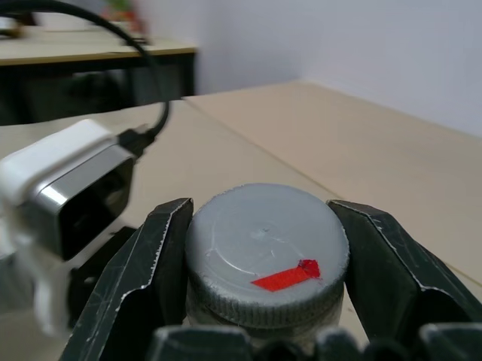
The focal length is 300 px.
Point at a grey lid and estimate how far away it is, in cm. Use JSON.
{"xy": [253, 232], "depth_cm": 8.4}
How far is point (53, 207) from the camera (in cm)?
10.7
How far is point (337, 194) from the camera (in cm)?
38.0
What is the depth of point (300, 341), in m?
0.067
